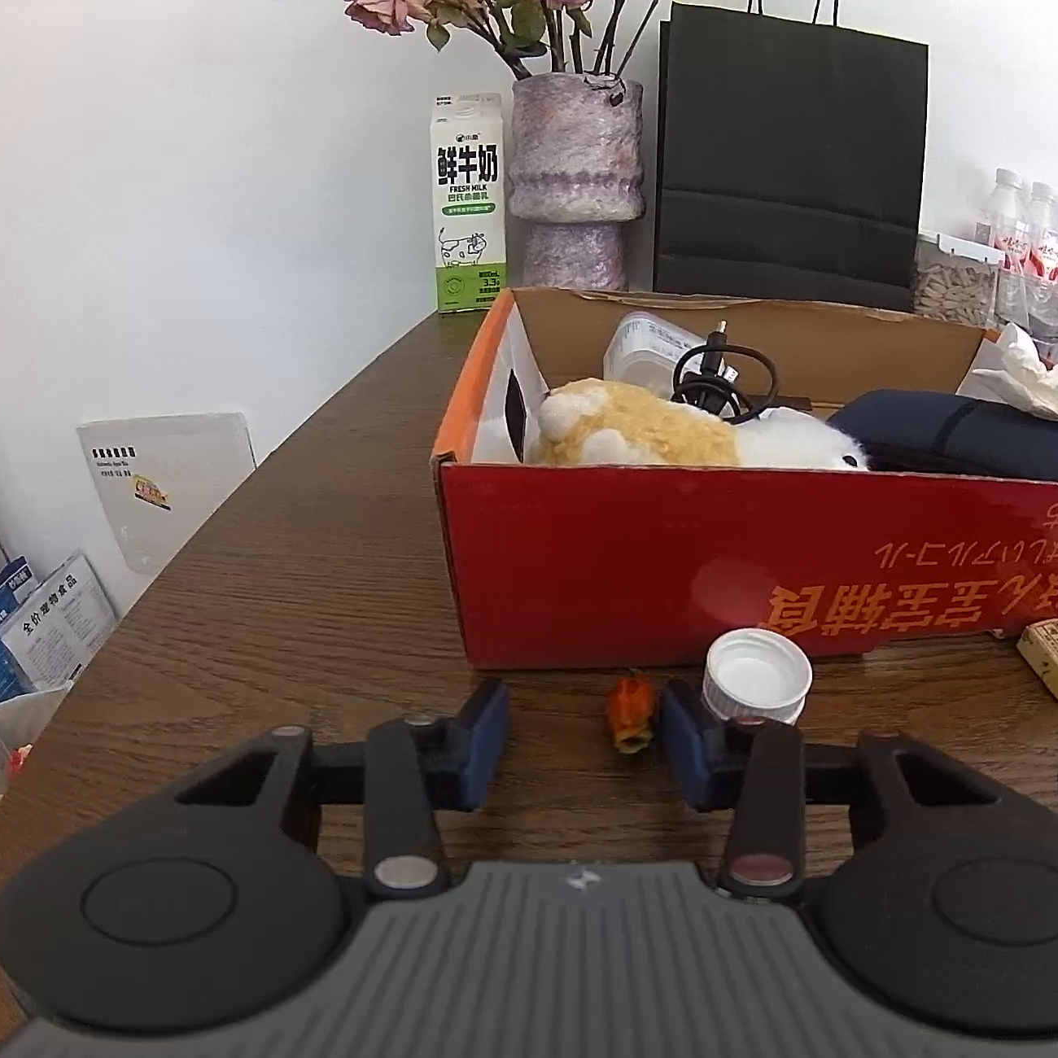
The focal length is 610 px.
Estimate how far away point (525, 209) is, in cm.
51.4
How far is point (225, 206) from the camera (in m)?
0.610
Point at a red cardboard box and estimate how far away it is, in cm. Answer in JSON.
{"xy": [673, 562], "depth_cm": 15.8}
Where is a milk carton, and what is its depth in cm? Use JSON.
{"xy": [469, 204], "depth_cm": 52.8}
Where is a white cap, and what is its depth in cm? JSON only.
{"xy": [756, 676], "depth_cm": 16.0}
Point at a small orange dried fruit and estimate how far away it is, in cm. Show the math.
Location: (632, 717)
Edge pixels: (632, 676), (632, 754)
Span in pixels = 754 - 676 = 78 px
Physical span ≈ 2.2 cm
Depth = focal length · physical span / span in pixels = 610 · 2.2 / 78 = 17.2 cm
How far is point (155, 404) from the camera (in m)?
0.782
